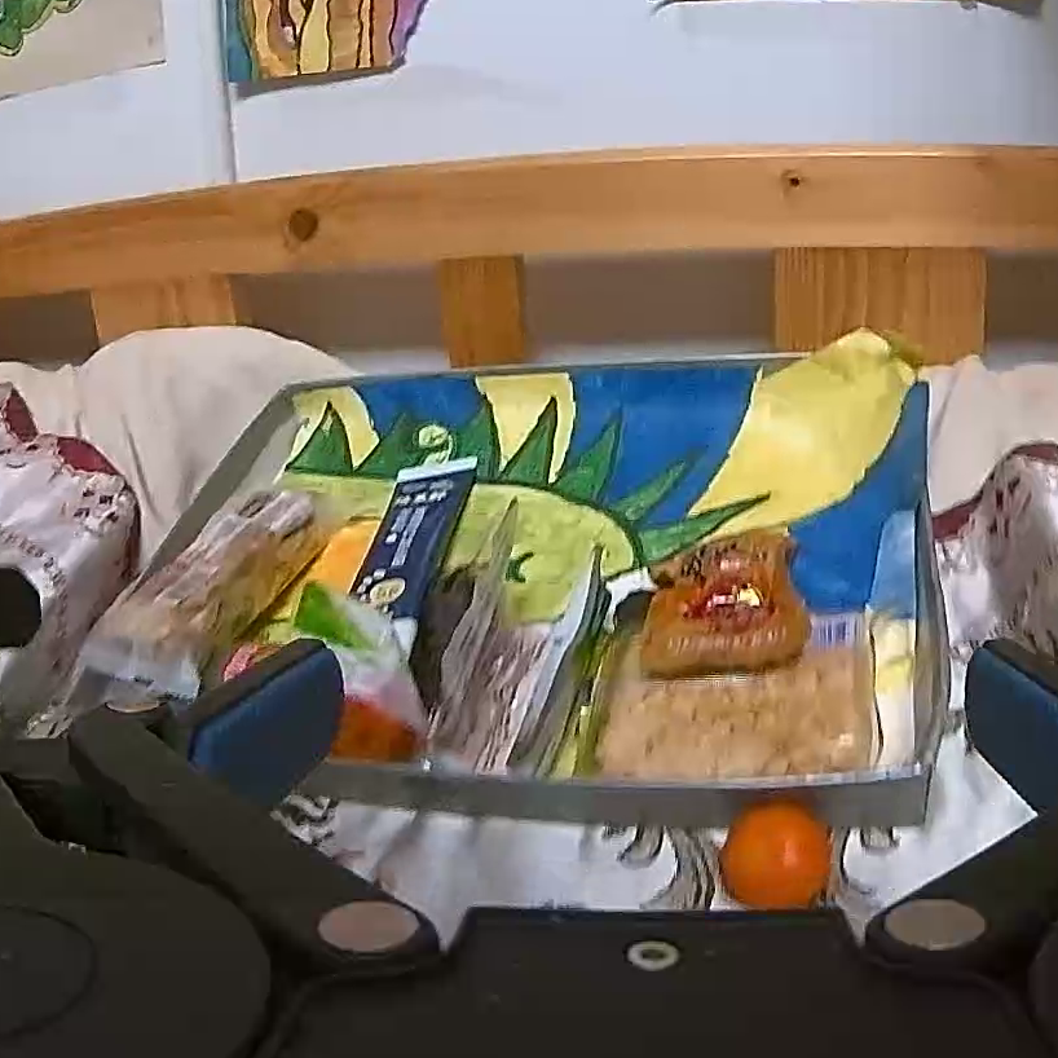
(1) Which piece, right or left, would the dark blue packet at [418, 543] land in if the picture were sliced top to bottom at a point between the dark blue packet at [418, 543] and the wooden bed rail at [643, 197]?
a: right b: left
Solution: b: left
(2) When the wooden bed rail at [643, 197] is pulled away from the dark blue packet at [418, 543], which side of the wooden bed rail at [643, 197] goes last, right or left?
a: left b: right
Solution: a: left
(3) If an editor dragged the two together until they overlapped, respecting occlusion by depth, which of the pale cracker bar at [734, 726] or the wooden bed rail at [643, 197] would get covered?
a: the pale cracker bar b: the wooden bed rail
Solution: b: the wooden bed rail
